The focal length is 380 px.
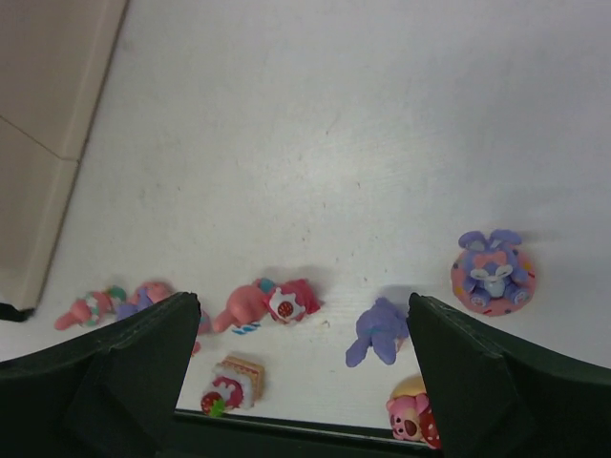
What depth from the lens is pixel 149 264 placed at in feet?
1.479

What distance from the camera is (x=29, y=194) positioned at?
0.475 m

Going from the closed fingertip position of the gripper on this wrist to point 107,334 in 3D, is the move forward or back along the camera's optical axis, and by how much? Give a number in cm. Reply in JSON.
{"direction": "back", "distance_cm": 6.1}

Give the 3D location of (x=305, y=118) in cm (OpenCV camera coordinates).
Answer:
(0.2, -10.5, 36.1)

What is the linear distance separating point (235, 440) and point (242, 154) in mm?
322

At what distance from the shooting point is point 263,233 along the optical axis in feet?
1.281

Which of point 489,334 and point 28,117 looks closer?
point 489,334

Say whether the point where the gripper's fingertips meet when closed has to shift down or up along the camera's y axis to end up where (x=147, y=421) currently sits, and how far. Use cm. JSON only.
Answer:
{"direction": "down", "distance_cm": 2.8}

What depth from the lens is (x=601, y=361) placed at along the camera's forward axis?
28.7 cm

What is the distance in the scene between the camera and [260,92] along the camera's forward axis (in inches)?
14.84

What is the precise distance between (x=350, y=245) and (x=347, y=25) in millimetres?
202

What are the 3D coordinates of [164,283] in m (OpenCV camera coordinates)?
(-0.165, 0.067, 0.444)

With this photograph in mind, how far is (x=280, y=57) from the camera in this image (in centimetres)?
36.6

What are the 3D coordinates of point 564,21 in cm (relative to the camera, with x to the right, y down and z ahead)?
(19.5, -15.4, 27.8)

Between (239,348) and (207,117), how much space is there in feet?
0.834

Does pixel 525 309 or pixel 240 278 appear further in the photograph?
pixel 240 278

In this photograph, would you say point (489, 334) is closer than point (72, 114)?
Yes

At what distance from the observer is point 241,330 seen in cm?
35.3

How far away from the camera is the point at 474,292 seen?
11.55 inches

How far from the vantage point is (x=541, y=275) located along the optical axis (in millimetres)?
297

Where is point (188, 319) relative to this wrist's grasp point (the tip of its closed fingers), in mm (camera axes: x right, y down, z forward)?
(-33, 10, -32)

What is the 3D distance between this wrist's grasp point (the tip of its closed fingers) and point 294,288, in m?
0.199

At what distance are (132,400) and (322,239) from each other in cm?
29.2

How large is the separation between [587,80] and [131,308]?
47.5 centimetres

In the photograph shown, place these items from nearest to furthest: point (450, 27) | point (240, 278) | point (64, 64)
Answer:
point (450, 27) → point (240, 278) → point (64, 64)

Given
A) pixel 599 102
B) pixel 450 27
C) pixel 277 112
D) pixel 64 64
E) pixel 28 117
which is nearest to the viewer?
pixel 599 102
